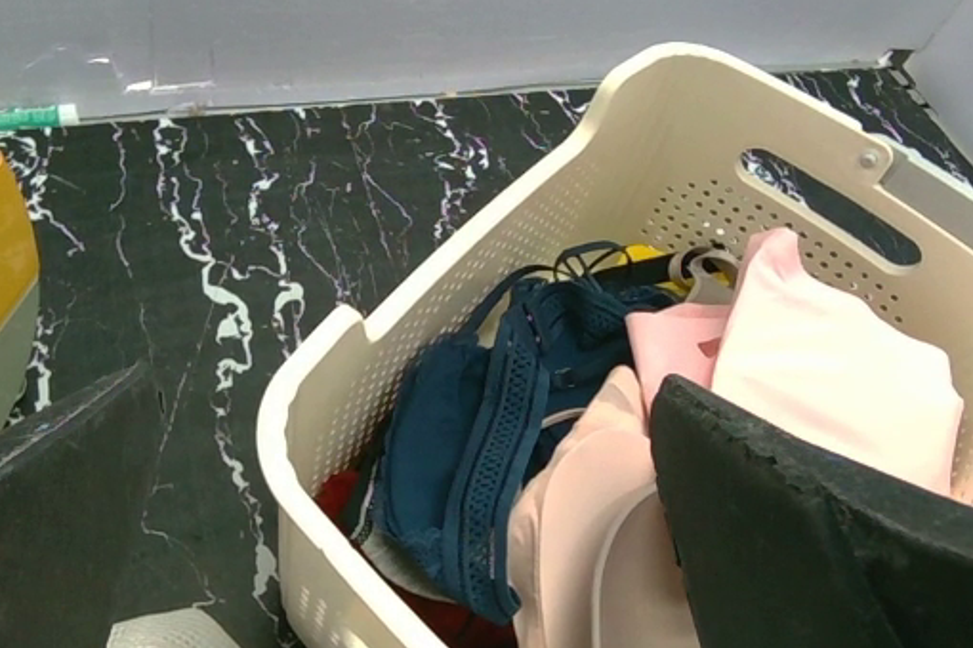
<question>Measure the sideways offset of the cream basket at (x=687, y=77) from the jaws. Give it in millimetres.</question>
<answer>Approximately 156 millimeters to the right.</answer>
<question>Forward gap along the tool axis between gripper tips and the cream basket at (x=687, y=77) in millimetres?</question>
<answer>Approx. 315 millimeters.</answer>
